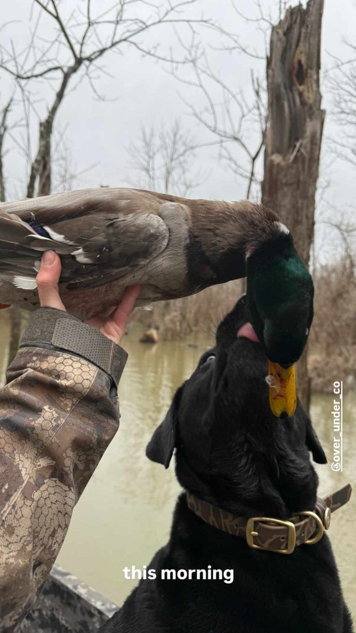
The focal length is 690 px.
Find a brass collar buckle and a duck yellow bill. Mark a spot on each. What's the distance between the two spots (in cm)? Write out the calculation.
Brass collar buckle: pixel (270, 520), depth ≈ 74.2 cm
Duck yellow bill: pixel (282, 389), depth ≈ 67.9 cm
Difference in the image plane ≈ 14.7 cm
Depth difference = 74.2 - 67.9 = 6.3 cm
Total distance = √(difference in the image plane² + depth difference²) = √(14.7² + 6.3²) = 16.0 cm
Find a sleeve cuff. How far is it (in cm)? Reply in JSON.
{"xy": [74, 340], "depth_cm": 62.2}
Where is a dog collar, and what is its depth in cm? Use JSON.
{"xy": [271, 525], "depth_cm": 73.9}
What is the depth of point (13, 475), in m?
0.549
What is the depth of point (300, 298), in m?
0.660
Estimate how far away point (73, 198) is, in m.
0.720
